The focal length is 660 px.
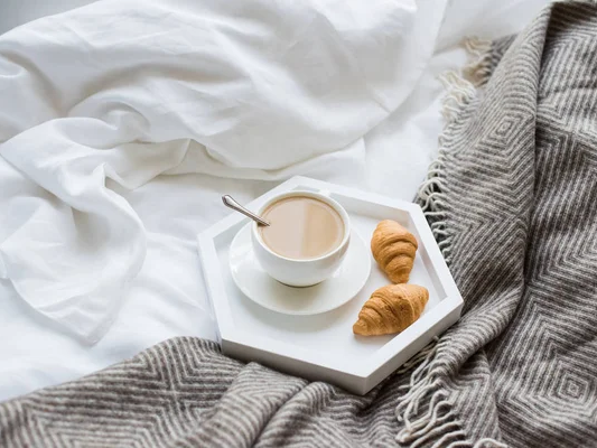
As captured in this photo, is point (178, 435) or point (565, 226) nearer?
point (178, 435)

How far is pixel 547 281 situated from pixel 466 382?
158mm

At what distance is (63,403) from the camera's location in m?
0.60

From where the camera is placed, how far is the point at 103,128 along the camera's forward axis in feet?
2.59

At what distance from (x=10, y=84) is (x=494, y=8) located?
2.40 ft

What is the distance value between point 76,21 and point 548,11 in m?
0.62

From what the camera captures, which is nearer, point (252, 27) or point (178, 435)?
point (178, 435)

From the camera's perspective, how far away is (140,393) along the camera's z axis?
63cm

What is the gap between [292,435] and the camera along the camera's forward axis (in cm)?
61

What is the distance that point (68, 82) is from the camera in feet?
2.60

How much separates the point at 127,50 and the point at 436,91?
18.3 inches

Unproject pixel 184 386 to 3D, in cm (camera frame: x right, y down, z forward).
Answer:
(-11, 16, 65)

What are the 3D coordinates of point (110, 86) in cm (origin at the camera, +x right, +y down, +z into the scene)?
(-23, -17, 81)

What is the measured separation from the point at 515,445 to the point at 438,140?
16.7 inches

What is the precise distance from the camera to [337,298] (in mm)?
728

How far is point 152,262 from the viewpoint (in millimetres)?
764

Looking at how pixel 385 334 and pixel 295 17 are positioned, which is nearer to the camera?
pixel 385 334

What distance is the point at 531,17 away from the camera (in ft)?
3.51

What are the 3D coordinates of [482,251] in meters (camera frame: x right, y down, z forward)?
(0.21, 0.03, 0.76)

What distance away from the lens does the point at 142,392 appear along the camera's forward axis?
0.64m

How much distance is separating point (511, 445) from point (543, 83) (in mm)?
472
